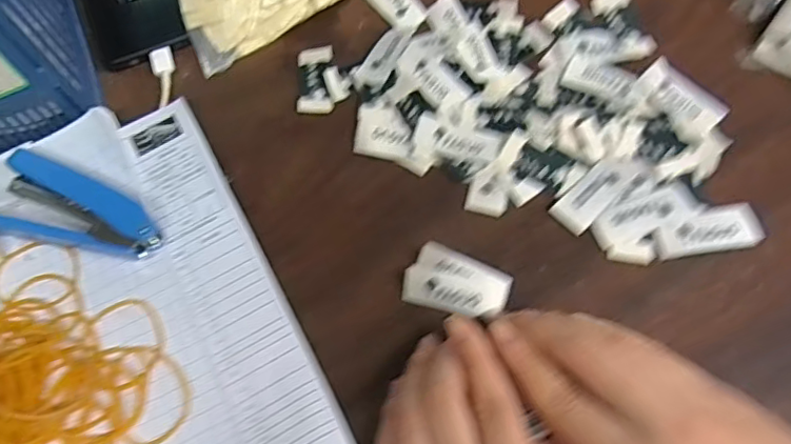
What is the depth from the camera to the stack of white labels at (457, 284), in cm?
30.7
